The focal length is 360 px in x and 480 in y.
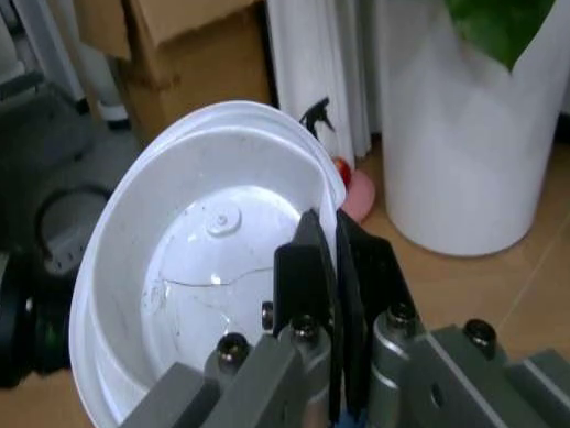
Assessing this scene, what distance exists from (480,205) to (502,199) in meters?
0.042

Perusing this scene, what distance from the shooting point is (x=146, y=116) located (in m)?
1.084

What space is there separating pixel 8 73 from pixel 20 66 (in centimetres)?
8.9

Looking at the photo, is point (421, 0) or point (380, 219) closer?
point (421, 0)

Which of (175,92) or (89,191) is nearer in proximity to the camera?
(175,92)

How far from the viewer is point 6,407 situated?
0.765m

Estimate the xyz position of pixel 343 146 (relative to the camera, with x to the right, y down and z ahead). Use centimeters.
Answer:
(16.4, -14.1, 99.4)

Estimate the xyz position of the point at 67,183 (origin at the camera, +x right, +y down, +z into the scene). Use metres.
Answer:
(-0.876, -0.093, 1.417)

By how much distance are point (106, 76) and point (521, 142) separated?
156.7 centimetres

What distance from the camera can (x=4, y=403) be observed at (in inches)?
30.33

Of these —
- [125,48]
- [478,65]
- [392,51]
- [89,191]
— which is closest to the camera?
[478,65]

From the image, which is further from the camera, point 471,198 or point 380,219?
point 380,219

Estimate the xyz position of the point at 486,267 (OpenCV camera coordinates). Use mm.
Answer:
(428, 86, 739)

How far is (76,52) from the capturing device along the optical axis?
1581 mm

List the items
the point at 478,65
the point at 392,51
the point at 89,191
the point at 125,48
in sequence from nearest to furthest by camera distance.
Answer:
the point at 478,65, the point at 392,51, the point at 125,48, the point at 89,191

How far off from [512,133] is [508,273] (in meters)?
0.224

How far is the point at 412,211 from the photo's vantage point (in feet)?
2.598

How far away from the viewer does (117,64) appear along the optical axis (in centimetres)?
112.4

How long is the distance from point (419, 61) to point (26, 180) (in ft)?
5.224

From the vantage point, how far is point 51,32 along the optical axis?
1791 mm

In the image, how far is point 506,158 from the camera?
0.658 meters

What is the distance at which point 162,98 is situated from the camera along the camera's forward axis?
36.62 inches

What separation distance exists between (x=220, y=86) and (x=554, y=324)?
34.81 inches
